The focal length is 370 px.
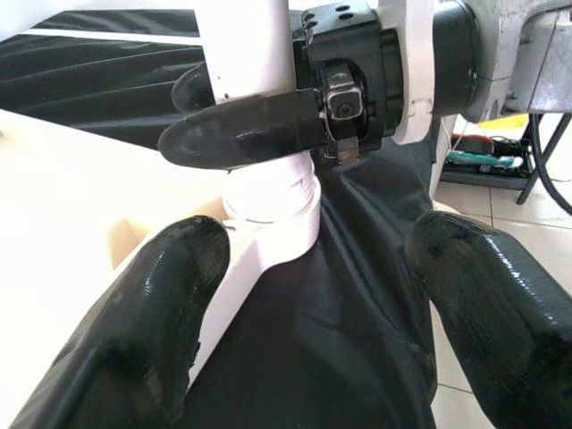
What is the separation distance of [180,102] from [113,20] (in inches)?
19.97

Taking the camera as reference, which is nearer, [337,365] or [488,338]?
[488,338]

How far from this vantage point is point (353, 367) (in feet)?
0.577

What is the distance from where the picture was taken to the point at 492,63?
11.9 cm

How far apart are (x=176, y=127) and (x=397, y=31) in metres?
0.088

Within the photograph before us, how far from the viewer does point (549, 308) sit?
2.30 inches

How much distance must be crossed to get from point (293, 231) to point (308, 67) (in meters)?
0.101

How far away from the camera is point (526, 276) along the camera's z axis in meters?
0.063

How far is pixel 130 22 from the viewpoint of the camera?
1.807 feet

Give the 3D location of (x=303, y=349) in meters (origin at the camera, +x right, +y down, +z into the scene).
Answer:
(0.007, 0.069, 0.186)

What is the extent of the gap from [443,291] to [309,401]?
11.3 centimetres

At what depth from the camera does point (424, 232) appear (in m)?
0.093

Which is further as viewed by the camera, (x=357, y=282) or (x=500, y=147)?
(x=500, y=147)

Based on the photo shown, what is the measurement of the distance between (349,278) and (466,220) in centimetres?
13.4

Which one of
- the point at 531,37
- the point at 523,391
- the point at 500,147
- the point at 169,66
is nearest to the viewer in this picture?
the point at 523,391

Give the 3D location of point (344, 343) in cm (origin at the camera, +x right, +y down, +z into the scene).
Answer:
(2.8, 6.6, 18.5)

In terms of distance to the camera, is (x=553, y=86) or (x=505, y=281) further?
(x=553, y=86)

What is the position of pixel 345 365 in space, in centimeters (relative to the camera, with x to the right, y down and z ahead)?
(2.8, 7.4, 17.7)

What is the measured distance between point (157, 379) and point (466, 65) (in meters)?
0.131

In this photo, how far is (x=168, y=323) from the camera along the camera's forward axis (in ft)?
0.211

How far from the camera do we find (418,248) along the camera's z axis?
0.312 ft

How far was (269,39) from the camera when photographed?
0.133m

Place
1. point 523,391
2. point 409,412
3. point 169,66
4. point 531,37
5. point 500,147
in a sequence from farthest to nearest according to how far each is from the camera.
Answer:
point 500,147 → point 169,66 → point 409,412 → point 531,37 → point 523,391
